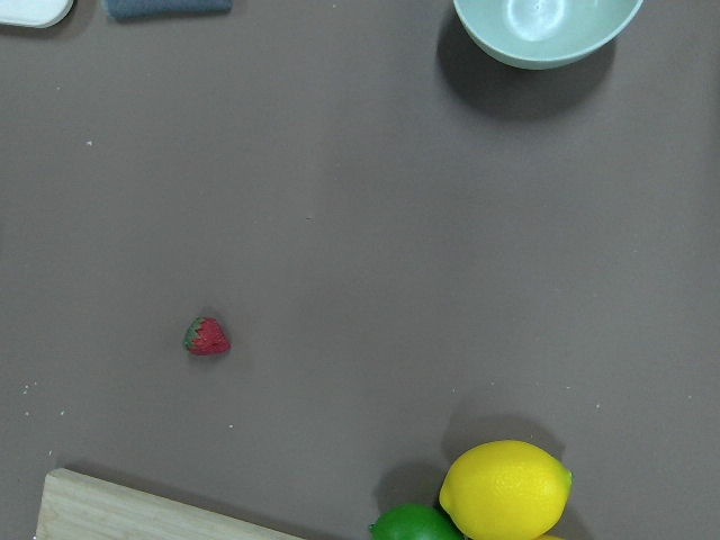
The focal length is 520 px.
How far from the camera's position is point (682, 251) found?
384 mm

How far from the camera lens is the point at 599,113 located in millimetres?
399

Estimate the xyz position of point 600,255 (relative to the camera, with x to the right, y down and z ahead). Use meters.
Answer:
(0.181, -0.009, 0.395)

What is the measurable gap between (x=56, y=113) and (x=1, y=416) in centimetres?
29.1

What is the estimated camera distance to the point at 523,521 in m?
0.341

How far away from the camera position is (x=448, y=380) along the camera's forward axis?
0.412 meters

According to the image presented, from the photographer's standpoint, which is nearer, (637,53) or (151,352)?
(637,53)

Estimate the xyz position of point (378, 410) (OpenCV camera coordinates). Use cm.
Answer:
(1.4, 11.5, 42.1)

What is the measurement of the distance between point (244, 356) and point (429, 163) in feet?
0.734

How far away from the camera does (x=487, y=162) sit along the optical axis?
0.414m

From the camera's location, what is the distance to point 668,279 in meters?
0.385

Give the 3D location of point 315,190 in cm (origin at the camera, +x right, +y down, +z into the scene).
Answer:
(-3.9, -6.6, 43.9)

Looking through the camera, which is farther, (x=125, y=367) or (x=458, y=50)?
(x=125, y=367)

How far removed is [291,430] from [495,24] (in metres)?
0.363

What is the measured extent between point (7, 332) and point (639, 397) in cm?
55.2

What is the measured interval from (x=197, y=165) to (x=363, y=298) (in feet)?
0.623

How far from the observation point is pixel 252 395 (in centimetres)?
44.2

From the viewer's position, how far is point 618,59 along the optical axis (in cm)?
39.8

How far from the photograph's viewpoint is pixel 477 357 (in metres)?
0.408

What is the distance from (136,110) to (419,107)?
0.257m

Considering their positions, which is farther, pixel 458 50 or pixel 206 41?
pixel 206 41
